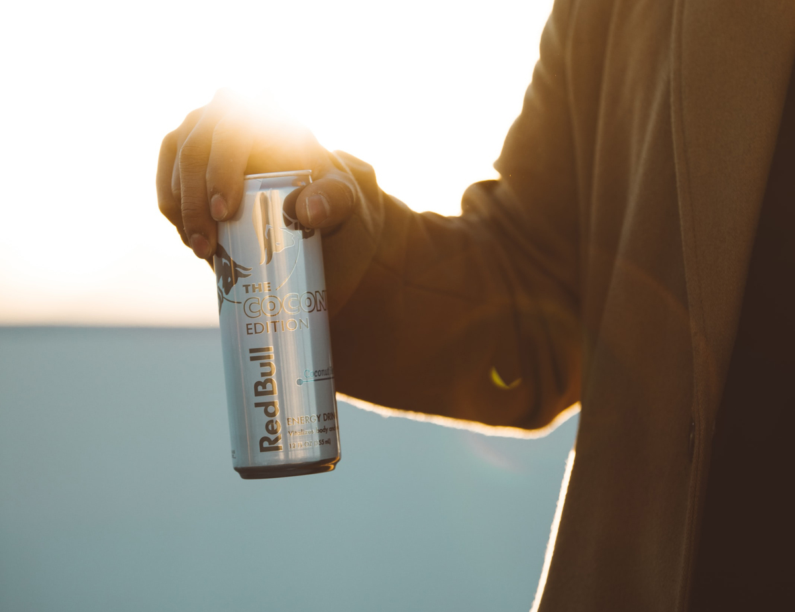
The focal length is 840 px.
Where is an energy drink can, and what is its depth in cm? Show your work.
Pixel: (275, 334)
Edges: (264, 175), (285, 475)
Span in the image = sqrt((285 - 264)^2 + (475 - 175)^2) = 301 px
Physical span ≈ 15.5 cm
Distance = focal length * physical span / span in the image = 840 * 15.5 / 301 = 43.3 cm
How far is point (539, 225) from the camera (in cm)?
53.8
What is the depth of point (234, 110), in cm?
39.7
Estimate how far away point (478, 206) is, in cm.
55.9
